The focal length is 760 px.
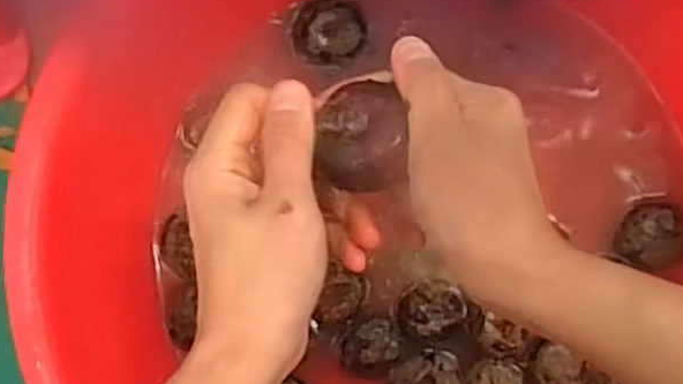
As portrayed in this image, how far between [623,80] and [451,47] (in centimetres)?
10.4

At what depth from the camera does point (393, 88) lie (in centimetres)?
30.0

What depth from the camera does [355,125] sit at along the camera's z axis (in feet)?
0.957

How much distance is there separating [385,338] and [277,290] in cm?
18.0

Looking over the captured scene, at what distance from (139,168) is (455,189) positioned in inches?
6.87

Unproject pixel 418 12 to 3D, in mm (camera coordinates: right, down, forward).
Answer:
(47, -105, 459)

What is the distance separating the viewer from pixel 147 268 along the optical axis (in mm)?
386

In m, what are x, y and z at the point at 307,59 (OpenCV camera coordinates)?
(-0.017, -0.074, 0.447)

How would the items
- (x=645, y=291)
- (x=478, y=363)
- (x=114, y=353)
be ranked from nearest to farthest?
(x=645, y=291)
(x=114, y=353)
(x=478, y=363)

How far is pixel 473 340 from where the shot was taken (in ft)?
1.450

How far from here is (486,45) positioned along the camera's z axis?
46.7cm

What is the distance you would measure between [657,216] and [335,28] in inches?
8.45

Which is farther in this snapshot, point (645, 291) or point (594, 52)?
point (594, 52)

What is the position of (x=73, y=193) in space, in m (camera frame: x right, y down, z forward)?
(-0.120, 0.002, 0.364)

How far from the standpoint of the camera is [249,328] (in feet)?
0.892

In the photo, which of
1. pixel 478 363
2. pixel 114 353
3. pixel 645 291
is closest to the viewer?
pixel 645 291

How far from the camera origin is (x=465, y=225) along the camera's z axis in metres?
0.276

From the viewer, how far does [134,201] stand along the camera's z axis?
0.382 m

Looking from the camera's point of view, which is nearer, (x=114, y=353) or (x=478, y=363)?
(x=114, y=353)

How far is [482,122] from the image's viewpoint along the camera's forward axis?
290 millimetres

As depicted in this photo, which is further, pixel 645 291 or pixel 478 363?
pixel 478 363

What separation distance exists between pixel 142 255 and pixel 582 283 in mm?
219
